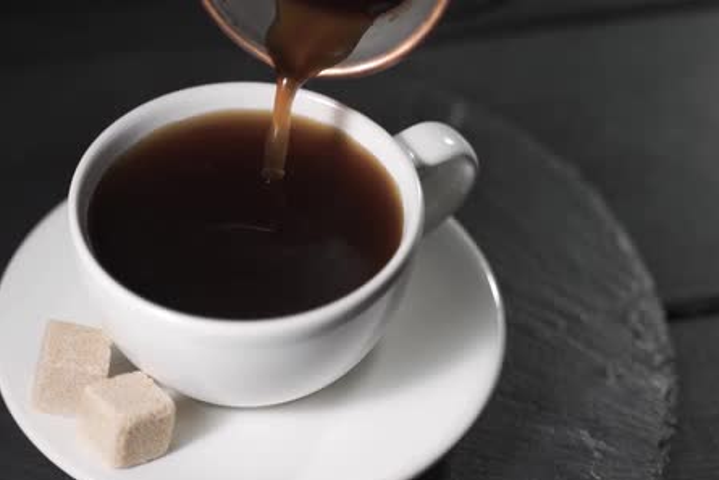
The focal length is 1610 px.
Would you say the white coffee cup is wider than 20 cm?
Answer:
No.
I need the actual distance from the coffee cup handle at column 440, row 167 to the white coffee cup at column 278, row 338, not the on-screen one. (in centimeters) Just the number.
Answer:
8.3
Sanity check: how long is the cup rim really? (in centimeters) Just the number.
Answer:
9.0
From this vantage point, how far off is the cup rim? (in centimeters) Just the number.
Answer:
39.8
